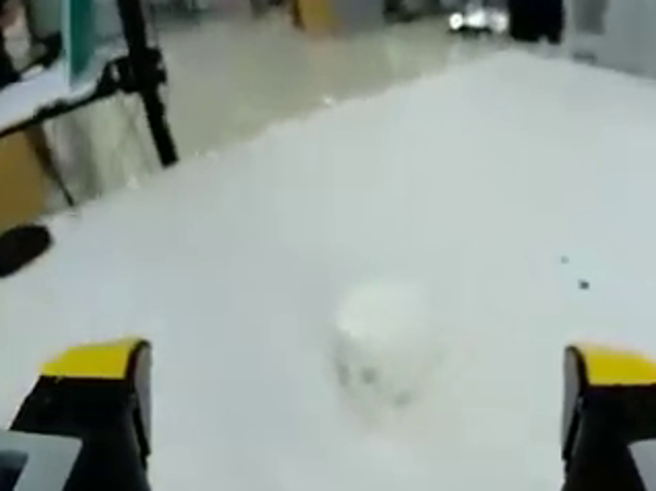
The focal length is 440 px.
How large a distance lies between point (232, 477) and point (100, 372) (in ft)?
0.616

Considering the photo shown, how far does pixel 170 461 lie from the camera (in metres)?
0.246

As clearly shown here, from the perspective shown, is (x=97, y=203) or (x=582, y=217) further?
(x=97, y=203)

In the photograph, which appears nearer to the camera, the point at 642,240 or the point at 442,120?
the point at 642,240

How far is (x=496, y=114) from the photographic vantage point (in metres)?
0.597

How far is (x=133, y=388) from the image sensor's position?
86 mm

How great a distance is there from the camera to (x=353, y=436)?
25.2cm

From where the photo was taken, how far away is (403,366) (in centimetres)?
21.5

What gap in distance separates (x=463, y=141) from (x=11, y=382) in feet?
1.891

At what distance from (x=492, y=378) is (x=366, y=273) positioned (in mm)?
144

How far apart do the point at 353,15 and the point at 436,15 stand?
1.040 meters

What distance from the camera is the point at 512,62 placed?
0.803 meters

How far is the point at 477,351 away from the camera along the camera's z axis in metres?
0.287

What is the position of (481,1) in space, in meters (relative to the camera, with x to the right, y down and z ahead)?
(1.787, -2.769, 4.265)

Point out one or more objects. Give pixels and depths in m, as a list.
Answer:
- blurred white cup (388,343): 0.211 m
- tripod pole (135,5): 0.543 m

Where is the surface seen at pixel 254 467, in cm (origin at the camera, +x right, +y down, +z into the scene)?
(-4.5, 13.7, 24.1)

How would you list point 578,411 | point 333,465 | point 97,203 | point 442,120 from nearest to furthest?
point 578,411
point 333,465
point 97,203
point 442,120

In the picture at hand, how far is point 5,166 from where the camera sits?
1450 mm
